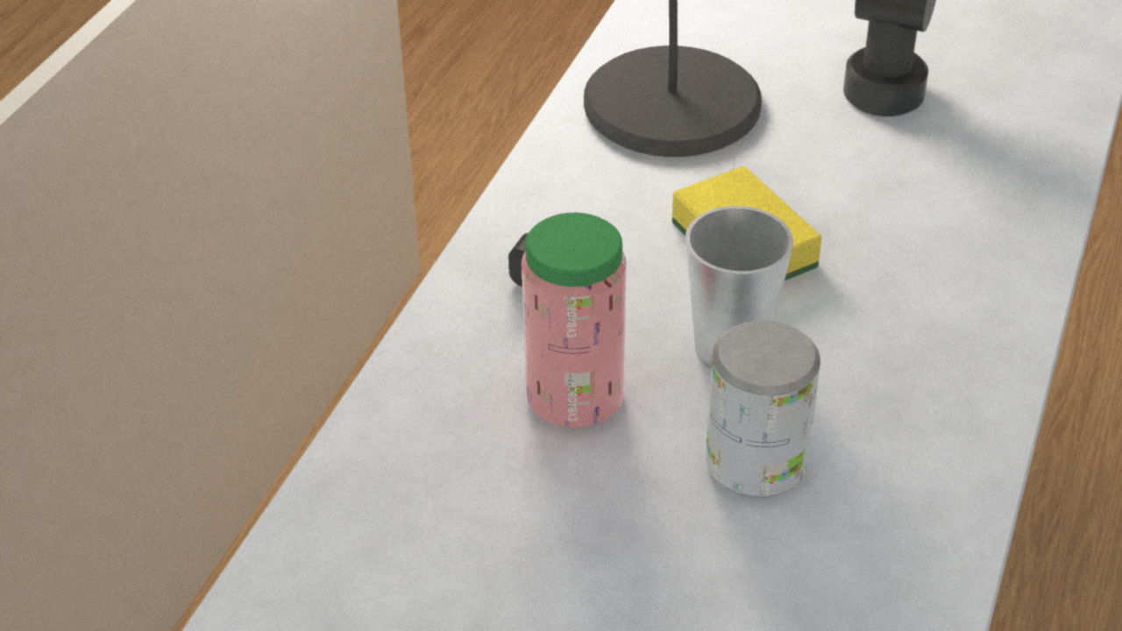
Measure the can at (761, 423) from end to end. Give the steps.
True size ≈ 12.6 cm
Endpoints: (757, 496), (768, 321)
Apparent size = √((768 − 757)² + (496 − 321)²) = 175 px
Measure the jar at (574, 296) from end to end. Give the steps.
True size ≈ 16.3 cm
Endpoints: (574, 212), (574, 427)
Apparent size = 427 − 212 = 215 px
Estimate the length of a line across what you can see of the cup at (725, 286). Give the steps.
True size ≈ 7.0 cm
Endpoints: (690, 290), (784, 281)
Apparent size = √((784 − 690)² + (290 − 281)²) = 94 px
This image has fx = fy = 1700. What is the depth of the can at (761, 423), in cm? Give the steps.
Depth = focal length × true size ÷ apparent size = 1700 × 12.6 ÷ 175 = 122.4 cm
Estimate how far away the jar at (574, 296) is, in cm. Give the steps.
Depth = focal length × true size ÷ apparent size = 1700 × 16.3 ÷ 215 = 128.9 cm
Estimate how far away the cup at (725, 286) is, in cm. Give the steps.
Depth = focal length × true size ÷ apparent size = 1700 × 7.0 ÷ 94 = 126.6 cm
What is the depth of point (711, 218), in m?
1.28
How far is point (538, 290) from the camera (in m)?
1.18
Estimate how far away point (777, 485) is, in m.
1.20
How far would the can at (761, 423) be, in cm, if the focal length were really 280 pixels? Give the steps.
Depth = focal length × true size ÷ apparent size = 280 × 12.6 ÷ 175 = 20.2 cm
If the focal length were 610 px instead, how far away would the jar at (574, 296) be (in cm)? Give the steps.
Depth = focal length × true size ÷ apparent size = 610 × 16.3 ÷ 215 = 46.2 cm
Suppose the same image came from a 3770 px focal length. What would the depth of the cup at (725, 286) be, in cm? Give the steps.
Depth = focal length × true size ÷ apparent size = 3770 × 7.0 ÷ 94 = 280.7 cm
